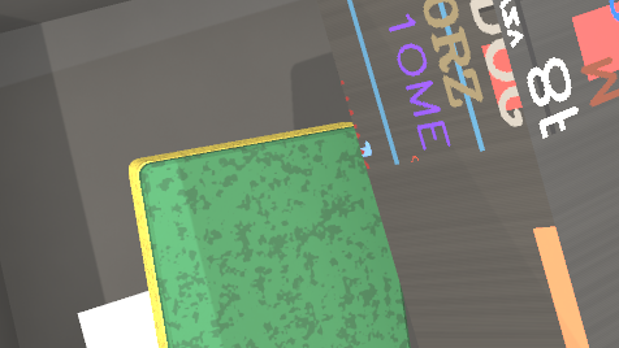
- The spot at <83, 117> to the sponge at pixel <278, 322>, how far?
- Roughly 17.0 cm
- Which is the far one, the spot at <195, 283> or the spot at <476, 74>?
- The spot at <195, 283>
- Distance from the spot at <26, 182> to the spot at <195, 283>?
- Roughly 16.5 cm
